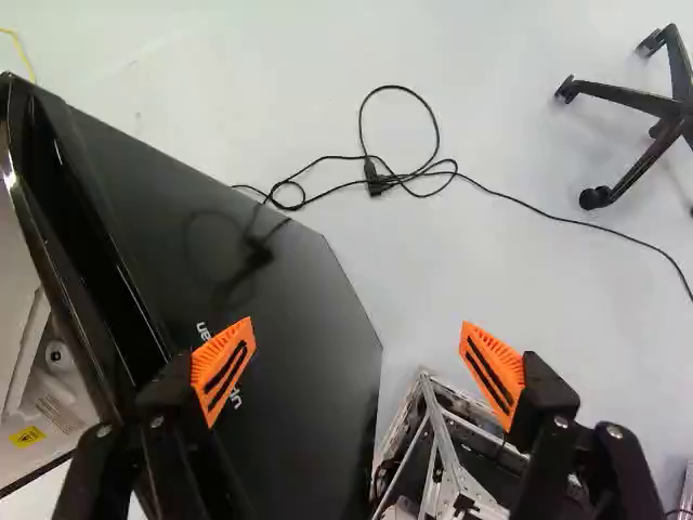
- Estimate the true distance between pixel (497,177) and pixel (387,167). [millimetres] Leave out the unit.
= 384
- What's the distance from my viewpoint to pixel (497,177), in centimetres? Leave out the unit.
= 89.2
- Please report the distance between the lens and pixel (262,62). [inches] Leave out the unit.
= 39.2
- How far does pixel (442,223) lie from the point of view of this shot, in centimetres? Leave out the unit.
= 91.5
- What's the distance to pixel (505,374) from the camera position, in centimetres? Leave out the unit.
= 12.7
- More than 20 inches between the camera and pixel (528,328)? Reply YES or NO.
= YES
